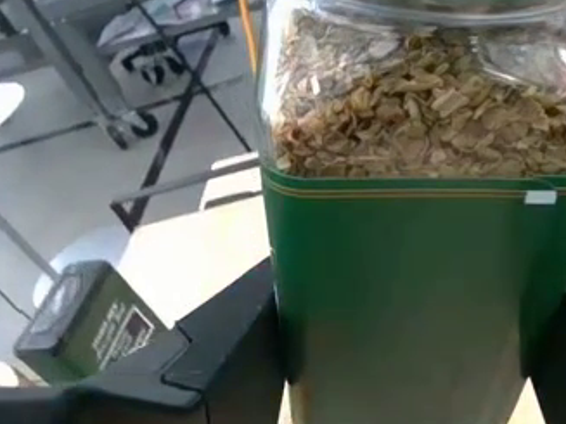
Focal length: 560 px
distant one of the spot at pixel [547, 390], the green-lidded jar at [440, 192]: the spot at pixel [547, 390]
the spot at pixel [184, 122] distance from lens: 104.7 inches
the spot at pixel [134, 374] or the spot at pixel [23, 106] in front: the spot at pixel [134, 374]
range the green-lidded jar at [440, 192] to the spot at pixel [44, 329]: 10.8 inches
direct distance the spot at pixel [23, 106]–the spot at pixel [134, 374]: 153.8 inches
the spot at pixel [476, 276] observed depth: 2.9 inches
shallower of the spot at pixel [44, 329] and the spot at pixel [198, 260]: the spot at pixel [44, 329]
